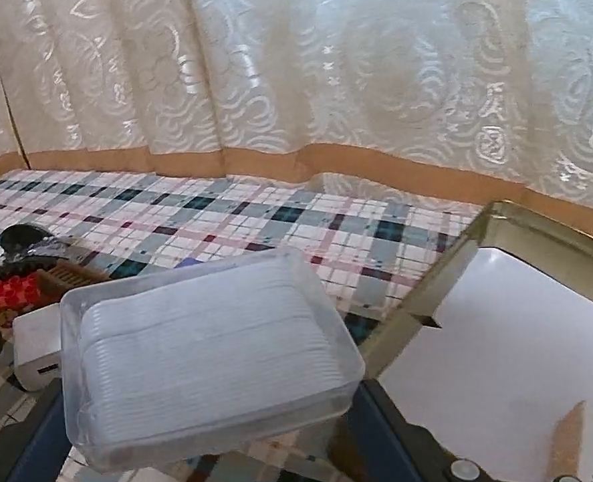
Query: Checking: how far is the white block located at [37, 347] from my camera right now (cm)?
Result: around 18.7 cm
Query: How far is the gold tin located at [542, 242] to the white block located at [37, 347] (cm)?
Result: around 32.8 cm
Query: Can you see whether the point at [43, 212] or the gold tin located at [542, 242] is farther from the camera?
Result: the point at [43, 212]
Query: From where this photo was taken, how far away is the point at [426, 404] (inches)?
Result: around 7.0 in
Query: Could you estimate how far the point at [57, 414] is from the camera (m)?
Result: around 0.082 m
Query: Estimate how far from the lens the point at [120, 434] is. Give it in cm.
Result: around 8.5 cm
